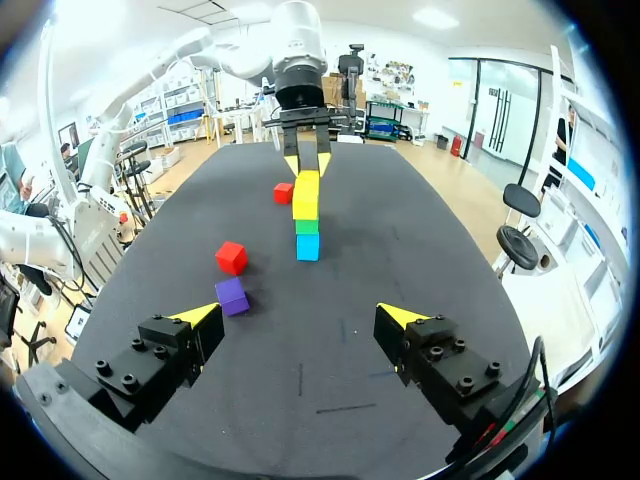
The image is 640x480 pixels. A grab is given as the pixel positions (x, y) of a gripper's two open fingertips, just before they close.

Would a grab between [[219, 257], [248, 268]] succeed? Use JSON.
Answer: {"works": true}

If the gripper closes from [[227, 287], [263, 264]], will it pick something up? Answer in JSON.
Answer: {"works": false, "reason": "slips"}

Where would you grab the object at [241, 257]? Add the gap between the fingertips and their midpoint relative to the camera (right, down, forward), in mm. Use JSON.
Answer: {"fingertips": [[216, 273], [250, 252]], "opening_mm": 59, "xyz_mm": [-102, 42, 279]}

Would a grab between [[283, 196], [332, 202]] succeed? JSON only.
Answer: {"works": true}

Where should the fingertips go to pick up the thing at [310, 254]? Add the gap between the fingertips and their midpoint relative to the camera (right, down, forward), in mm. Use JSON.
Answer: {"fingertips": [[288, 203], [325, 204]], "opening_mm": 53, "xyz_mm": [0, -40, 297]}

